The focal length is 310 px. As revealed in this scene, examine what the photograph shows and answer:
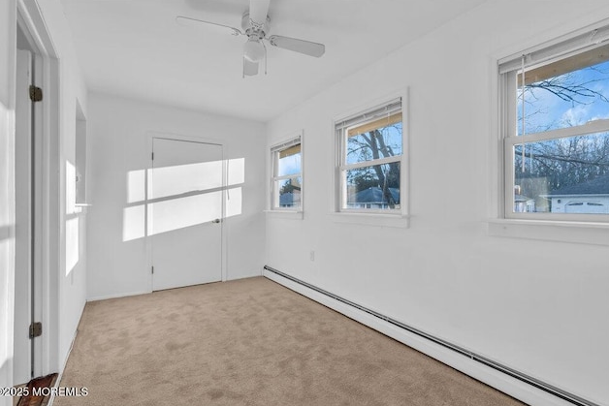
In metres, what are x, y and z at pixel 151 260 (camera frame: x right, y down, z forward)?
(-1.94, 0.73, 3.90)

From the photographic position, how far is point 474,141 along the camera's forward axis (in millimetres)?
2076

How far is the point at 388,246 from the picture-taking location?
2710 millimetres

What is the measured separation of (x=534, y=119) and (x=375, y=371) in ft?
6.20

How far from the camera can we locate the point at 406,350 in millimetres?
2381

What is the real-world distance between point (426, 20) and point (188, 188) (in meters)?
3.31

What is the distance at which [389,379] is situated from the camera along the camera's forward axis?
6.53ft

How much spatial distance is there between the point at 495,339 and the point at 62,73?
10.8ft

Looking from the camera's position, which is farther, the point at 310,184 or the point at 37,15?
the point at 310,184

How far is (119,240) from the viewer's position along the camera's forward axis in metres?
3.71

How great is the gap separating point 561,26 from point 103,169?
428 centimetres

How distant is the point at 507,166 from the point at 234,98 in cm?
299

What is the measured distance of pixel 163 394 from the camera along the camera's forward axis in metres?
1.82

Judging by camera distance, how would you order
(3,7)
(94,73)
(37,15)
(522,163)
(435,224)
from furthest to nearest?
(94,73) > (435,224) > (522,163) > (37,15) > (3,7)

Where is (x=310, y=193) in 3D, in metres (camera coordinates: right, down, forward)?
(0.08, -0.12, 3.79)

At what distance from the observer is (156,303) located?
3.45 metres

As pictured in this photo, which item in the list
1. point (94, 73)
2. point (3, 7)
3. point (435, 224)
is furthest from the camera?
point (94, 73)

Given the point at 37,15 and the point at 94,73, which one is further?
the point at 94,73

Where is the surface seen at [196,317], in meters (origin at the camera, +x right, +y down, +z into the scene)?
(-1.07, 1.13, 3.03)

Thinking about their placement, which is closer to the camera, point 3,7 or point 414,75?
point 3,7

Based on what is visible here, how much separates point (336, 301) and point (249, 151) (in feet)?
8.57

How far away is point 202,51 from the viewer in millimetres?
2652

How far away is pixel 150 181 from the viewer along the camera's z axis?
3.91 metres
